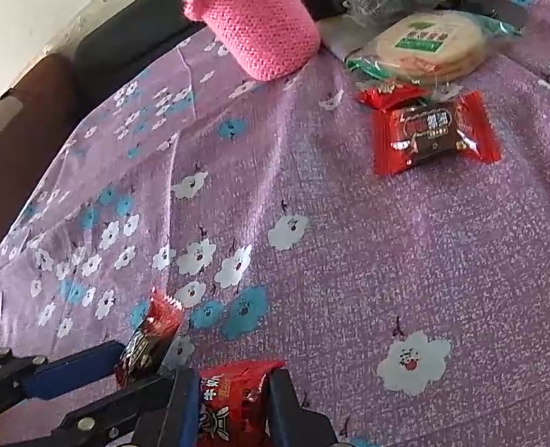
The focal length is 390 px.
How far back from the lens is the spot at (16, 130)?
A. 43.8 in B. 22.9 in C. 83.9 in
A
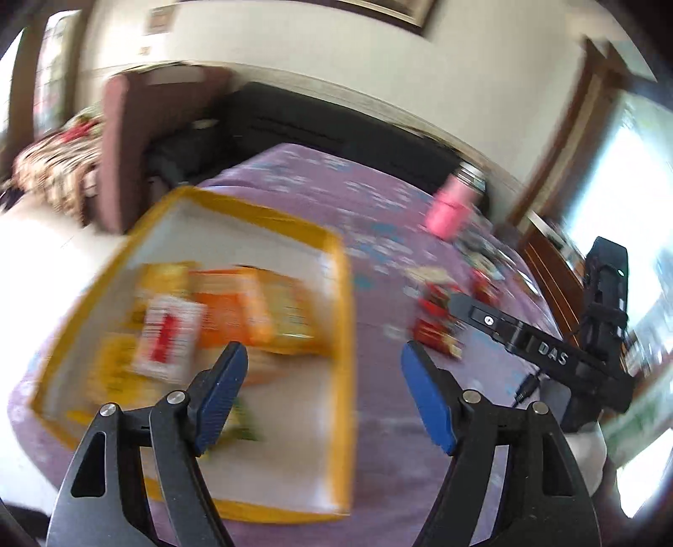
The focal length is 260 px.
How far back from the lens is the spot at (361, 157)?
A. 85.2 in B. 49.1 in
B
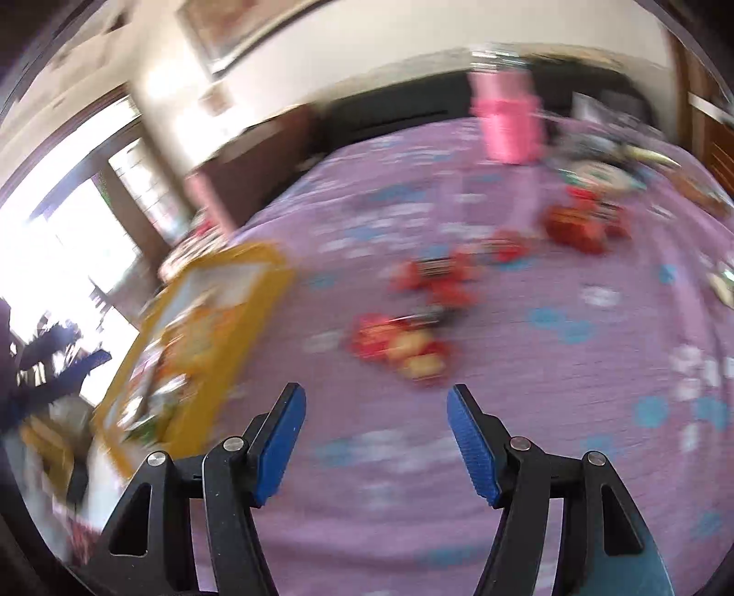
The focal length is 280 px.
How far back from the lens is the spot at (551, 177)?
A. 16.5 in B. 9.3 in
B
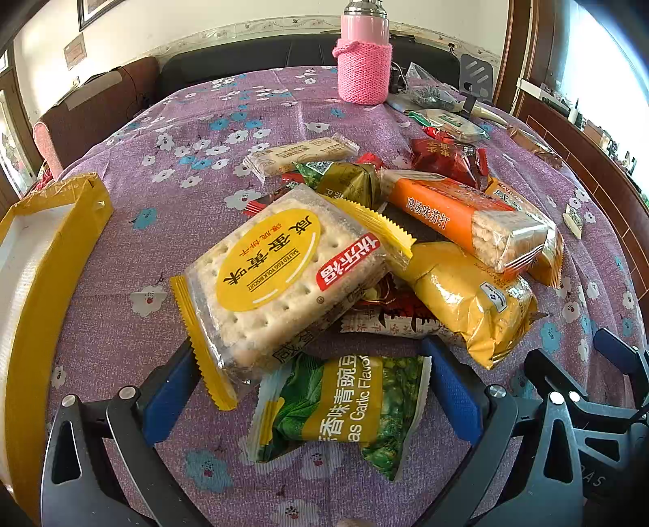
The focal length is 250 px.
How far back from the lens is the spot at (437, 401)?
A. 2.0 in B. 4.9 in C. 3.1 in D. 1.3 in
C
